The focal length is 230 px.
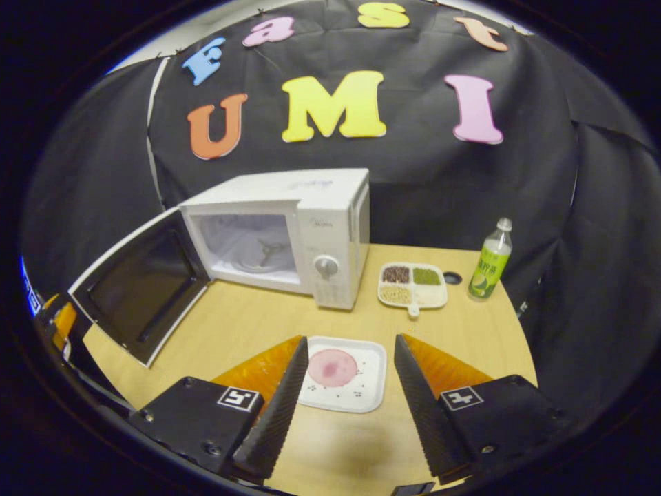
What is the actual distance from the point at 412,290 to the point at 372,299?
93 millimetres

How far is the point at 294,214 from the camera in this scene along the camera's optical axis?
14.64 inches

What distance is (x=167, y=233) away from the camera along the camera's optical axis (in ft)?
1.35

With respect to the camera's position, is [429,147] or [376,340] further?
[429,147]

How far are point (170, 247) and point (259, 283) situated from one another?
0.25m

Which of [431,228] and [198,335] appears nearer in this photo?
[198,335]

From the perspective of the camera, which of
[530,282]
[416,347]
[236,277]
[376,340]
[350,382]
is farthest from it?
[530,282]

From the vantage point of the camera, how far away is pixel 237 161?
2.457 ft

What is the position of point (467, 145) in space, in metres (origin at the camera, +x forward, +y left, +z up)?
(0.513, -0.420, 0.371)

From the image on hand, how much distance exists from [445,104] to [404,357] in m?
0.74

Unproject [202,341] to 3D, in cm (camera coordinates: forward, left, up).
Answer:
(38.3, 28.9, -22.9)

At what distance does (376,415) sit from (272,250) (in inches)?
19.94

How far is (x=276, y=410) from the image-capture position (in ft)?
0.21

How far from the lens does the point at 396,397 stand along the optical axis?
9.97 inches

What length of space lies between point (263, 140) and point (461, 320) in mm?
859

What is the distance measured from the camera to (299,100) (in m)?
0.58

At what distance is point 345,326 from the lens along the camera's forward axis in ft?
1.34

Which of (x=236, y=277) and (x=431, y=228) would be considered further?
(x=431, y=228)

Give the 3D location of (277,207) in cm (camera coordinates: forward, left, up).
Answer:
(37.0, 9.2, 8.1)

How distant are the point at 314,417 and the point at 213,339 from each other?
284 mm

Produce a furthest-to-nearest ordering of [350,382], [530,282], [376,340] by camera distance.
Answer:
[530,282]
[376,340]
[350,382]

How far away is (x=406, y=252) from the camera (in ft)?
2.06

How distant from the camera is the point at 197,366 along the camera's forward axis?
1.046ft
